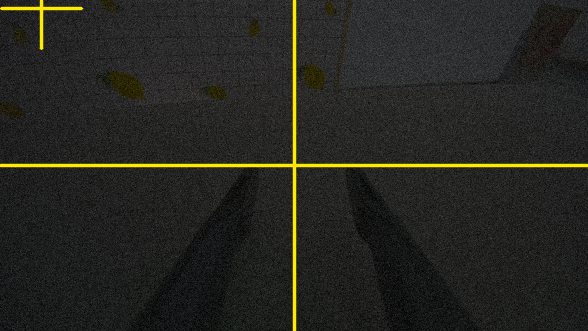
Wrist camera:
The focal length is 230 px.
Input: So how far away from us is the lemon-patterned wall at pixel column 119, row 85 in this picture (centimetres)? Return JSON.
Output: {"answer_cm": 66.5}
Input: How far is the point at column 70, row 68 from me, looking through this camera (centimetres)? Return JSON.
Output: {"answer_cm": 60.3}
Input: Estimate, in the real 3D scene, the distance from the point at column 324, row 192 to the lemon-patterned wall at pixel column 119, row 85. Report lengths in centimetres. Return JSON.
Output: {"answer_cm": 77.7}
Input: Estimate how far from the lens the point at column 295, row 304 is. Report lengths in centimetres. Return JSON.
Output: {"answer_cm": 10.1}
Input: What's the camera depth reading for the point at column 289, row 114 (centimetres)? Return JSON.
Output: {"answer_cm": 25.9}
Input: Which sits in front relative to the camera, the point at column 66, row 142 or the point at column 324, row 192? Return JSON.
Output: {"answer": "point at column 324, row 192"}
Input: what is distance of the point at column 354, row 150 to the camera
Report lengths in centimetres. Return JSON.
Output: {"answer_cm": 20.4}
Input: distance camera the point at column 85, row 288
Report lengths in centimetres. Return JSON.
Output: {"answer_cm": 10.1}
